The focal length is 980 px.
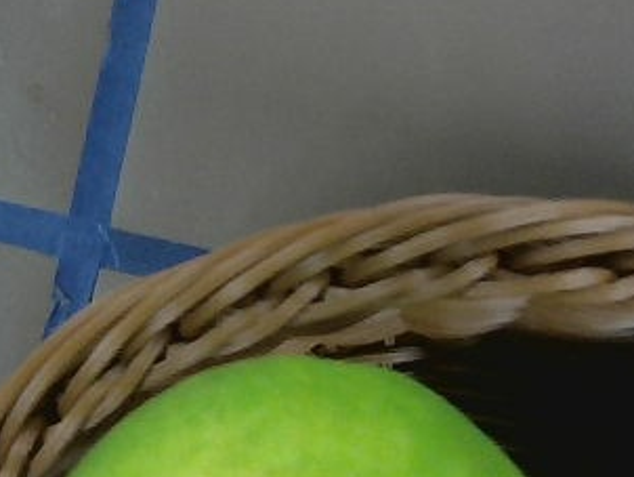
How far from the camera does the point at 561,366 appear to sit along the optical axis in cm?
21.0

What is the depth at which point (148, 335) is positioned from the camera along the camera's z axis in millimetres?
160

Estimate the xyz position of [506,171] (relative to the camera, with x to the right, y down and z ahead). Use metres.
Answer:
(0.044, -0.016, 0.234)

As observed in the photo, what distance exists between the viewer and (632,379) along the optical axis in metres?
0.21

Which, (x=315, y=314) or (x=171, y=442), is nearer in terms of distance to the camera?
(x=171, y=442)

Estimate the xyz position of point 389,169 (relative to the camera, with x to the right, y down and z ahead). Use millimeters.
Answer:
(17, -16, 231)

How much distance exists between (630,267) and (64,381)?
95 millimetres

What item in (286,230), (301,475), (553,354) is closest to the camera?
(301,475)

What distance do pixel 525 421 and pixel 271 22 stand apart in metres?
0.10

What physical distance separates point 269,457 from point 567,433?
0.10 meters

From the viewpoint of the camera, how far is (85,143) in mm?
225

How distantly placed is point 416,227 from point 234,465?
0.05 m

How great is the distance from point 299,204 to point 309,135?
1.6 cm

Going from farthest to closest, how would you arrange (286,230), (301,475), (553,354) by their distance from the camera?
1. (553,354)
2. (286,230)
3. (301,475)

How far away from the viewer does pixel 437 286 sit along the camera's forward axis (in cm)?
16.3

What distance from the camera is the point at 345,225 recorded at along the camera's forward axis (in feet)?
0.53

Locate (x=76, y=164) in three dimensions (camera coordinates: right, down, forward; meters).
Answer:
(-0.056, -0.017, 0.225)

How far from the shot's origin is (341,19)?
226 millimetres

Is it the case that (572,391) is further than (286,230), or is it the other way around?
(572,391)

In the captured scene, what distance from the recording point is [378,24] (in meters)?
0.23

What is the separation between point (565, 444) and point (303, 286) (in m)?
0.08

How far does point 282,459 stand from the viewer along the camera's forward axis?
13.4cm
